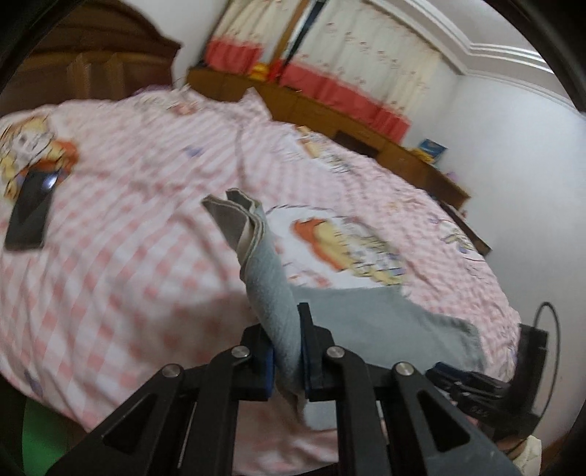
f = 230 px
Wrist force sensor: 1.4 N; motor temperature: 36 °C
What is the distance between the camera and the point at column 116, row 340 in mm? Roughly is fine. 165
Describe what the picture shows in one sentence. A black gripper holds up part of a grey cloth above a bed with a pink and white checked cover, with a dark phone-like object lying on the left and a curtained window behind.
Camera-to-point at column 110, row 338 range in mm? Roughly is fine. 161
which one closer to camera, the point at column 352, row 234 or the point at column 476, row 236? point at column 352, row 234
is the point at column 419, row 212 behind the checked bedcover at column 128, row 219 depth-wise yes
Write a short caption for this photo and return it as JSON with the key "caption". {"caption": "A gripper holding a grey cloth over a bed with a pink and white checked cover"}
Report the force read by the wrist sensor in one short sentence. The wrist sensor reads a force of 1.4 N.
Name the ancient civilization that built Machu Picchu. The Inca
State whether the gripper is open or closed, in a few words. Closed on the cloth
